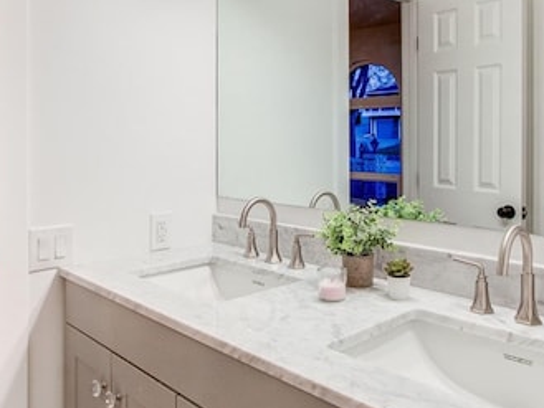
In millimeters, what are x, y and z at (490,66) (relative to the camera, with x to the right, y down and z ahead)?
(501, -315, 1163)

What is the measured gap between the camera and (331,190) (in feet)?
5.20

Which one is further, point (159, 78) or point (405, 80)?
point (159, 78)

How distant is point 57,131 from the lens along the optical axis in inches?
59.7

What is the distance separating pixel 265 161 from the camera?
5.88ft

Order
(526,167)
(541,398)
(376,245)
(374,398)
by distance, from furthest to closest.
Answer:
(376,245) > (526,167) > (541,398) > (374,398)

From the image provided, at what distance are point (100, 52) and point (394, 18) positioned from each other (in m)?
0.86

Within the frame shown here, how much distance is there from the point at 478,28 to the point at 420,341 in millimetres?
718

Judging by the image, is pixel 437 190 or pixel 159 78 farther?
pixel 159 78

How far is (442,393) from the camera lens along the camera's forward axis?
0.75 metres

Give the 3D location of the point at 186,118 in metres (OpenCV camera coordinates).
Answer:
(-0.29, -0.30, 1.81)

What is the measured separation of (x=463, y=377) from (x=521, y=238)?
0.30m

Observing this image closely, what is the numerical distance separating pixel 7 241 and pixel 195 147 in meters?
0.66

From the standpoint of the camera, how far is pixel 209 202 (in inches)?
75.1

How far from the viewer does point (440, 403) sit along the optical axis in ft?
2.38

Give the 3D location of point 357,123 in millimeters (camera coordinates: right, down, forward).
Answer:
(248, -233, 1485)

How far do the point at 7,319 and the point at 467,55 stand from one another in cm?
135

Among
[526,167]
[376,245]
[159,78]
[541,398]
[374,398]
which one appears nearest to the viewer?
[374,398]

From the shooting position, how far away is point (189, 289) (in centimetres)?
166

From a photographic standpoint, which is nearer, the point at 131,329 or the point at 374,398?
the point at 374,398

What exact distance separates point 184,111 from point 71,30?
435 millimetres

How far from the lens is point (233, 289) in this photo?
1643 mm

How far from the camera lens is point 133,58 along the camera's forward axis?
165 cm
